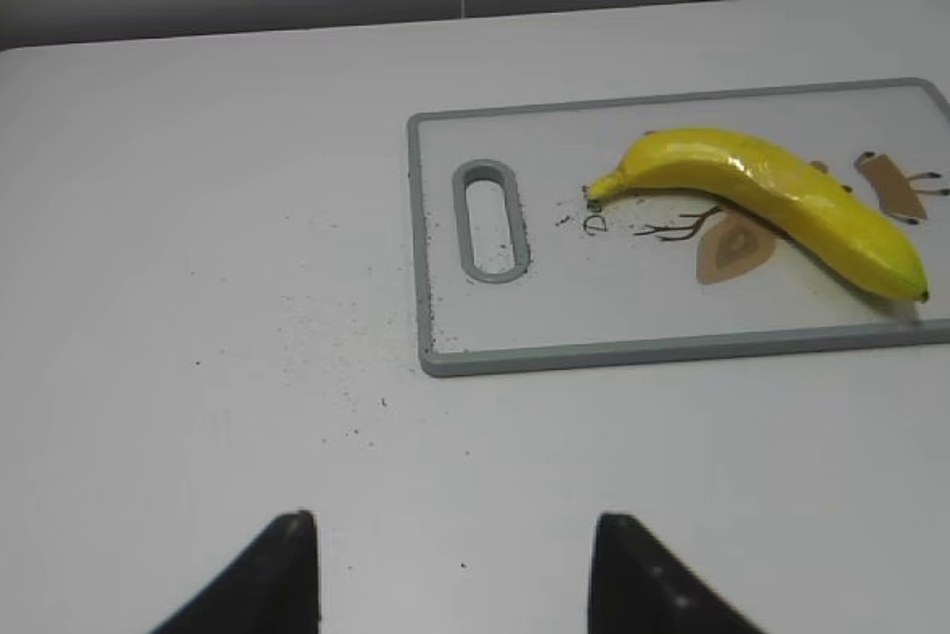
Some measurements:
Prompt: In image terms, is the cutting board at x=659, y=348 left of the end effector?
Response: no

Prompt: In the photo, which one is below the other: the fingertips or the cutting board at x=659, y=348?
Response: the fingertips

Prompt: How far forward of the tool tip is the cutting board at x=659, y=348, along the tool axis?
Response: ~11.4in

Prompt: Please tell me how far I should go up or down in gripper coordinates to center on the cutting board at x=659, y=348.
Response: 2.6in down

